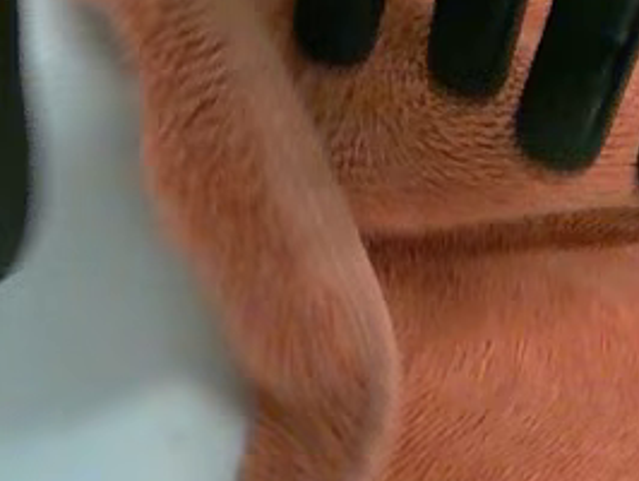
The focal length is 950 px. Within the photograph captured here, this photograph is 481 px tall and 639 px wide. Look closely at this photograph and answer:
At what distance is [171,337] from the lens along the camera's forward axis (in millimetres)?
192

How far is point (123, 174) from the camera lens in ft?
0.652

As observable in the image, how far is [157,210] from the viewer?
199 mm

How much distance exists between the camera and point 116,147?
200 millimetres
